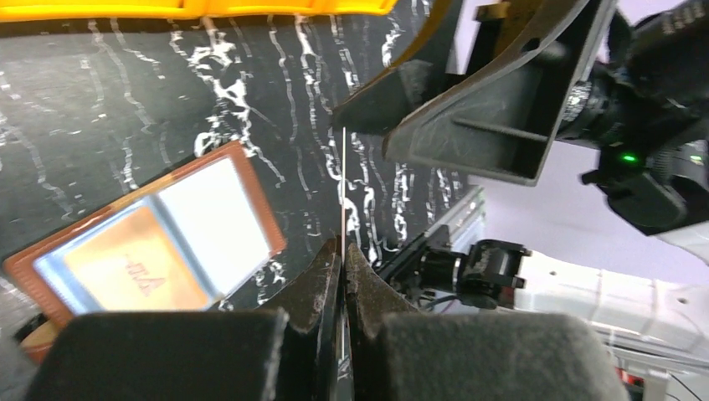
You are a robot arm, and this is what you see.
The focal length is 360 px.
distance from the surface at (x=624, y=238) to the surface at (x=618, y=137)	51.0 cm.
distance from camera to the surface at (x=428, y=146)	16.9 cm.
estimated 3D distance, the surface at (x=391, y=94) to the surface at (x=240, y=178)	13.4 cm.
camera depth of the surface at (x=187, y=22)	25.7 cm.
